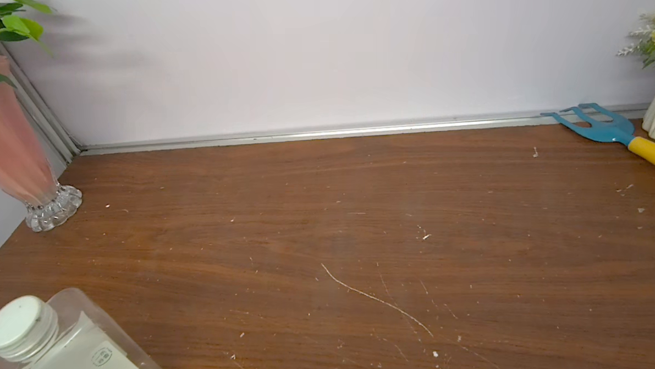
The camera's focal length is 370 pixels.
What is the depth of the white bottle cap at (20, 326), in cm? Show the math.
Physical size ≈ 3.9 cm
Opposite edges: (2, 307), (41, 349)
Size in pixels = √((41 − 2)² + (349 − 307)²) = 57 px
Distance = focal length × physical size ÷ size in pixels = 370 × 3.9 ÷ 57 = 25.3 cm
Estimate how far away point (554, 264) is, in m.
0.379
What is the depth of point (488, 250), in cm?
40.5
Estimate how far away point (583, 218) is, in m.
0.409
